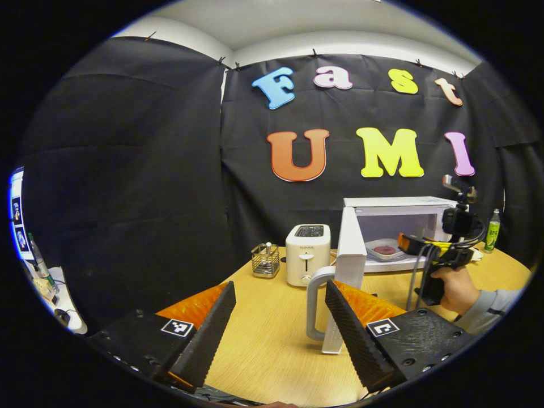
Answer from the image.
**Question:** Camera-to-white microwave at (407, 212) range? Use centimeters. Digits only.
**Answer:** 40.3

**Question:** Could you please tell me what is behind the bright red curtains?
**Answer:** The curtains are actually black rather than red, and what is behind them can't be seen.

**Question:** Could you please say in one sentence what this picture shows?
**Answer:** A fisheye view shows gripper fingers over a wooden table with kitchen appliances on it, in front of black curtains decorated with colourful letters.

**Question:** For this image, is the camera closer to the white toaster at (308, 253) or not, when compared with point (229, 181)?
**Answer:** yep

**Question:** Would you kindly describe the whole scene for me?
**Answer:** Two dark gripper fingers with orange parts reach towards the open door of a white appliance on a light wooden table, with a toaster and a small wire basket nearby. On the right, a person's hand holds a black device with cables. Large colourful letters hang on the dark curtains behind the table.

